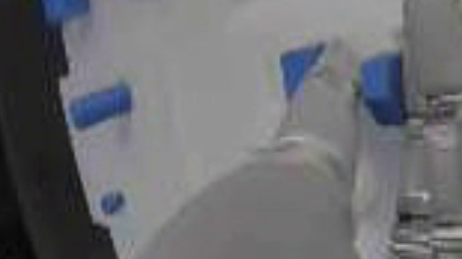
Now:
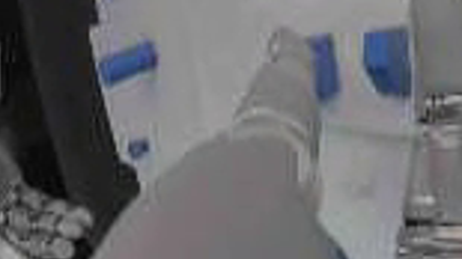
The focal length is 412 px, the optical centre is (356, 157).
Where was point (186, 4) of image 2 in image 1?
[162, 39]
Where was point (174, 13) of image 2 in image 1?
[150, 48]
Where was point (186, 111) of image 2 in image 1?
[163, 155]
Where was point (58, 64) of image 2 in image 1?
[27, 126]
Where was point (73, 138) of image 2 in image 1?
[43, 205]
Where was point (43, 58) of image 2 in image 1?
[12, 122]
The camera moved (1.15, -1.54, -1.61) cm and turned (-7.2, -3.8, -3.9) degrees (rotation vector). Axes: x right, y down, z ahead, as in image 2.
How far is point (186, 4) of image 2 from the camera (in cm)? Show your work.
Same point in image 1: (162, 39)
Lens distortion: too large to triangulate
Estimated depth: about 24.5 cm
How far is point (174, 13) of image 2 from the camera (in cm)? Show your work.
Same point in image 1: (150, 48)
Lens distortion: too large to triangulate
Estimated depth: about 24.4 cm
